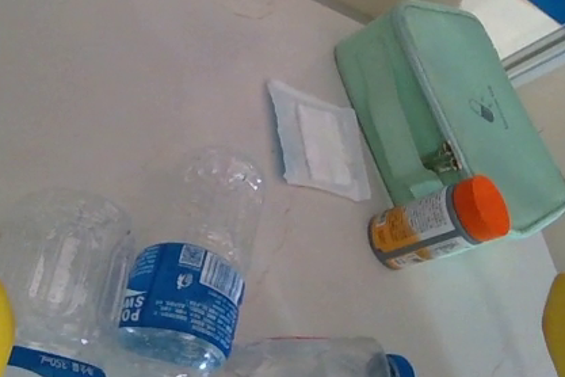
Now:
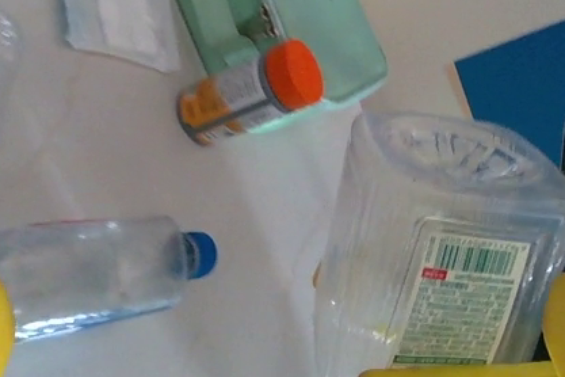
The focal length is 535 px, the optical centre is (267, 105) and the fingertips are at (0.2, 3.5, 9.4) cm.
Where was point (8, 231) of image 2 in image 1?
[258, 342]
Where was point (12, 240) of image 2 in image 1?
[264, 351]
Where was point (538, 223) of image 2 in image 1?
out of view
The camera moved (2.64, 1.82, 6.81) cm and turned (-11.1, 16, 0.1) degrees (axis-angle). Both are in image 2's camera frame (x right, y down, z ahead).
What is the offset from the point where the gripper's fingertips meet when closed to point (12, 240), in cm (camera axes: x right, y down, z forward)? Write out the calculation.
In image 1: (264, 351)
Lens distortion: small
With the camera's turn undone = (264, 351) rotated by (11.1, -16, -0.1) degrees = (116, 241)
Parallax in x = 116 − 12 = 104 px
Pixels from centre = 116 − 267 = -151 px
Depth = (focal length × move right − pixels from centre × move ahead) / parallax = (535 × 2.64 − (-151) × 6.81) / 104 = (1412.4 − (-1028.31)) / 104 = 2440.71 / 104 = 23.5 cm
Right of the camera = (x − centre x) × depth / focal length = (12 − 267) × 23.5 / 535 = -11.2 cm
Down from the camera = (y − centre y) × depth / focal length = (240 − 105) × 23.5 / 535 = 5.9 cm
Offset = (right, down, depth) − fingertips = (-11.2, 5.9, 23.5) − (0.2, 3.5, 9.4) = (-11.4, 2.4, 14.1) cm
Between the fingers? no
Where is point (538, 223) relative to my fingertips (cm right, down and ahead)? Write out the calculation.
In image 1: out of view, so can't triangulate
Depth by eye ≈ 13.7 cm
Right of the camera = (x − centre x) × depth / focal length = (538 − 267) × 13.7 / 535 = 6.9 cm
Down from the camera = (y − centre y) × depth / focal length = (223 − 105) × 13.7 / 535 = 3.0 cm
Offset = (right, down, depth) − fingertips = (6.9, 3.0, 13.7) − (0.2, 3.5, 9.4) = (6.7, -0.5, 4.3) cm
Between the fingers? no
